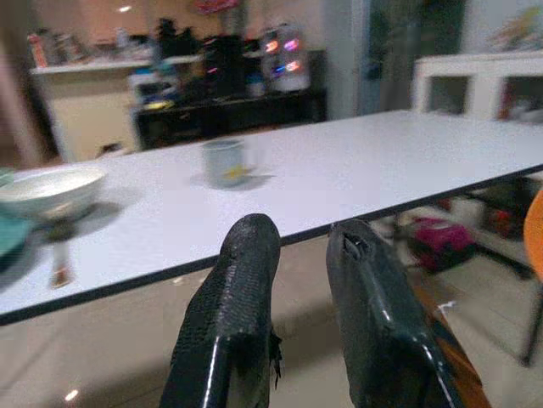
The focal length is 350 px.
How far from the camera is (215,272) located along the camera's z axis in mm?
74

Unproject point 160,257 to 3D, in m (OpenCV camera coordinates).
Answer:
(-0.145, 0.068, 0.445)

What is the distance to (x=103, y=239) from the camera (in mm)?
504

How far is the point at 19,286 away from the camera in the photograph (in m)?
0.411

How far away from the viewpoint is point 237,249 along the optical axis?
0.254 ft

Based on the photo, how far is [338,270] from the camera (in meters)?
0.088

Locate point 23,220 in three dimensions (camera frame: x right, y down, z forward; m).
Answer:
(-0.345, 0.022, 0.475)

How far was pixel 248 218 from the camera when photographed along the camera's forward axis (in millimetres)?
99

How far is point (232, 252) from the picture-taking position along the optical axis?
0.254 feet

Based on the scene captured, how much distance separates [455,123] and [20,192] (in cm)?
104.1

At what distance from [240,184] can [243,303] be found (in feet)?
1.971

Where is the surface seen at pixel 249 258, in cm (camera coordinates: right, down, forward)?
(-0.5, 1.2, 7.3)

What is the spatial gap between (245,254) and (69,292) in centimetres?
39.7

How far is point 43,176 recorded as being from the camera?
1.895ft

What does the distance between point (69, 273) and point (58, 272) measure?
0.015m

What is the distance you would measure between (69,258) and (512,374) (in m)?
1.127

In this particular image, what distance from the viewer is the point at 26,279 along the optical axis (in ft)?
1.388
